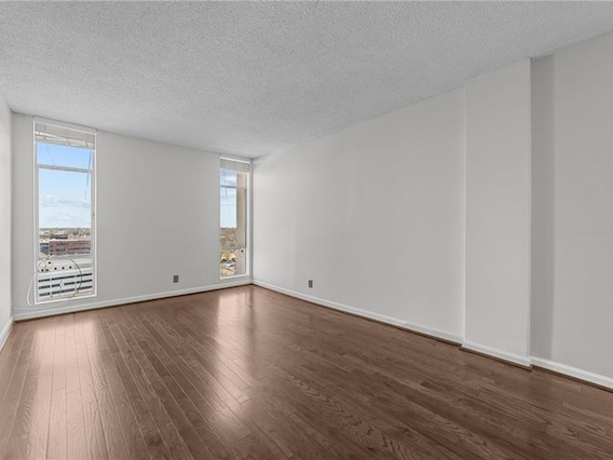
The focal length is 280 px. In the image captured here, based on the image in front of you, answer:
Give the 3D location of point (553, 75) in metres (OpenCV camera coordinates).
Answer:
(2.17, -1.37, 2.55)

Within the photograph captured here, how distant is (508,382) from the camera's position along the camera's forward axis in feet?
7.62

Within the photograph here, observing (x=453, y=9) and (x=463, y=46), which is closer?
(x=453, y=9)

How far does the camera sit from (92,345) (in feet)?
9.48

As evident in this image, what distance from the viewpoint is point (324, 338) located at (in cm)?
319

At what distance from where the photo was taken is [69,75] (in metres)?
2.66

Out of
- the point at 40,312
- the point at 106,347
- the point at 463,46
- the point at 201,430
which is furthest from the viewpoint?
the point at 40,312

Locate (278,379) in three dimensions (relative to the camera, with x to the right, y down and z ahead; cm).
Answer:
(-23, 123, 229)

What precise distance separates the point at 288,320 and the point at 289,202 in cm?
228

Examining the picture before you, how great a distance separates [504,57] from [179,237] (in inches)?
203

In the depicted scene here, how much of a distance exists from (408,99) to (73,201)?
16.1 feet

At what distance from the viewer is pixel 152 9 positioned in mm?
1892

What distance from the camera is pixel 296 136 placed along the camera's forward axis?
4709mm

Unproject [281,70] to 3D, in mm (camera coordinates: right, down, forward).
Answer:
(-252, -1543, 2703)

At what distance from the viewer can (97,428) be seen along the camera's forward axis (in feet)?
5.50

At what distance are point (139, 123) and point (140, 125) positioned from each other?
92 mm

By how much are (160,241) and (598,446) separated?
17.9ft

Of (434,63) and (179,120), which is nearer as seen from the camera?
(434,63)

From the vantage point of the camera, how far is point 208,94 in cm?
315

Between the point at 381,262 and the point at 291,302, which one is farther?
the point at 291,302

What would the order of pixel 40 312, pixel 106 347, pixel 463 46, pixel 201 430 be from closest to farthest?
pixel 201 430 → pixel 463 46 → pixel 106 347 → pixel 40 312

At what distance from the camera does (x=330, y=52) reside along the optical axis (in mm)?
2436

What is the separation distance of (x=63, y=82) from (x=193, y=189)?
8.55ft
